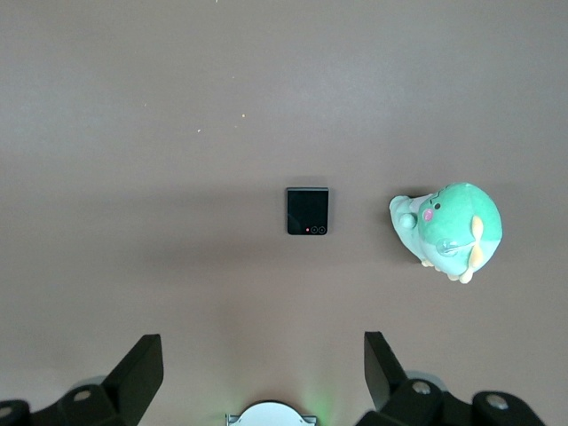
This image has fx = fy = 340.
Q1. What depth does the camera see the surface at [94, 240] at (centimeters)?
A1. 63.2 cm.

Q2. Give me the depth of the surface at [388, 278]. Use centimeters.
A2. 62.7 cm.

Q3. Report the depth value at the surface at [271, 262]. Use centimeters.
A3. 62.9 cm.

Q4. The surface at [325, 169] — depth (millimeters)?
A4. 588 mm.

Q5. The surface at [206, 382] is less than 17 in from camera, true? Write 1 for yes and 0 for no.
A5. 0

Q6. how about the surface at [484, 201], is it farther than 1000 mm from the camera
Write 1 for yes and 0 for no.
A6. 0

